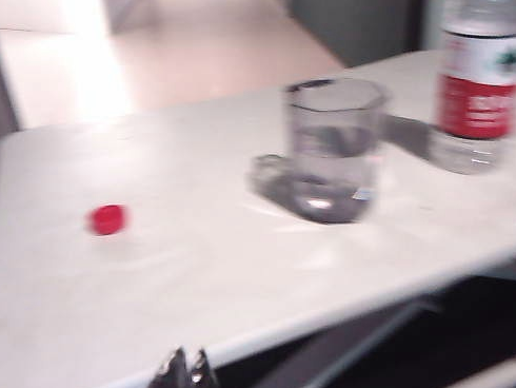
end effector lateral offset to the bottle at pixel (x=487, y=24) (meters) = 0.212 right
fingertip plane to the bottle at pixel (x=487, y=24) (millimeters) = 342
